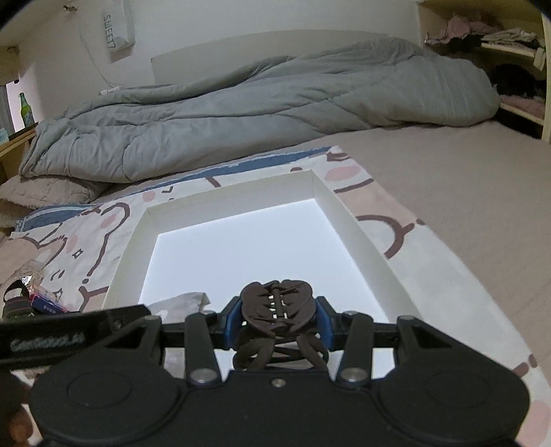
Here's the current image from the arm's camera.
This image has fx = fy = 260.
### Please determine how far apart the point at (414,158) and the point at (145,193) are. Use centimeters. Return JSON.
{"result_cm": 60.4}

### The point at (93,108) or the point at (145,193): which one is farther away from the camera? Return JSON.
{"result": "point at (93,108)"}

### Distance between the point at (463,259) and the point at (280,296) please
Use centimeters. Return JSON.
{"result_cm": 26.5}

